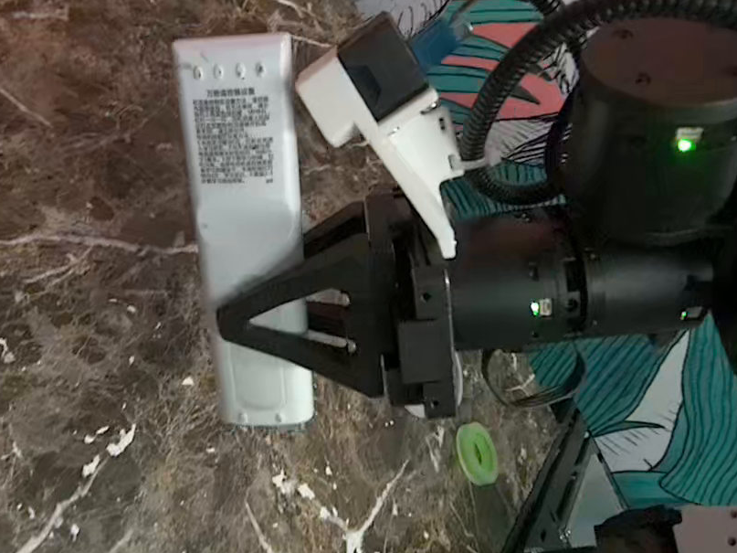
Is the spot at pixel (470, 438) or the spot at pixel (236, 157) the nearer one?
the spot at pixel (236, 157)
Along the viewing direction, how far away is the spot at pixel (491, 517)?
approx. 60 cm
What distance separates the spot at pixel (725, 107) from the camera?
approx. 20 cm
